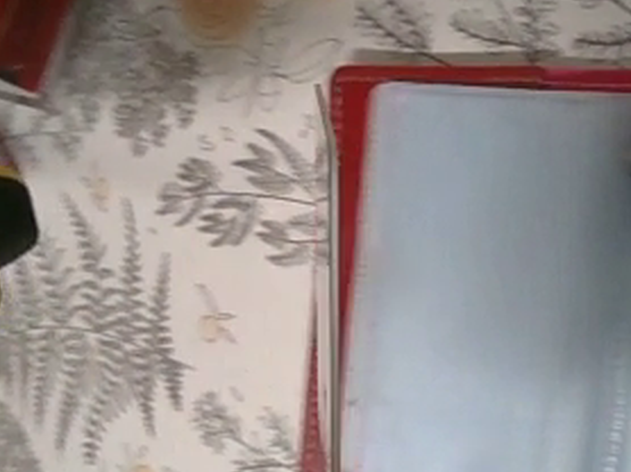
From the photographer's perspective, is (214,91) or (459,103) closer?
(459,103)

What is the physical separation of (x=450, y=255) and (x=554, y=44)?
48mm

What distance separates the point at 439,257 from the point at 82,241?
0.549 feet

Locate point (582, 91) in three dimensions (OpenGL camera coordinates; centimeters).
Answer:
(5.2, 2.8, -17.0)

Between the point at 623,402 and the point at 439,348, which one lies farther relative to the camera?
the point at 439,348

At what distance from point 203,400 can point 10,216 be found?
4.02 inches

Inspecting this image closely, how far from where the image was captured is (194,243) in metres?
0.270

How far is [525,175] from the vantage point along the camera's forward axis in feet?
0.577

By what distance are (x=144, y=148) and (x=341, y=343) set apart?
4.31 inches

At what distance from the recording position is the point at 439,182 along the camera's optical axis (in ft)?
0.628

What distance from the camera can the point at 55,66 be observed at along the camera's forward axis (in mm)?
313

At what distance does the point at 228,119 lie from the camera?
255mm

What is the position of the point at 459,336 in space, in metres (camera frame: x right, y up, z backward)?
(0.031, -0.022, -0.189)

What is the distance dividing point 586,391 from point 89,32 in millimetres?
215

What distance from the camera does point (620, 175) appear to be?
0.161 meters

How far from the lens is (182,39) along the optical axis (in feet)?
0.881

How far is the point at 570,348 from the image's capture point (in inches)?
6.65

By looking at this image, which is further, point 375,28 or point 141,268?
point 141,268

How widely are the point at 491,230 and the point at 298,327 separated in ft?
0.240

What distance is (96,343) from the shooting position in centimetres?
31.5

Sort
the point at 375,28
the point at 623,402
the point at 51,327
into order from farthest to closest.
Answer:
the point at 51,327
the point at 375,28
the point at 623,402

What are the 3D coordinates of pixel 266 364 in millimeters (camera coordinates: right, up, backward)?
(-14, -36, -247)

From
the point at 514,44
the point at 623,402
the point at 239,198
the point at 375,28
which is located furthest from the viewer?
the point at 239,198
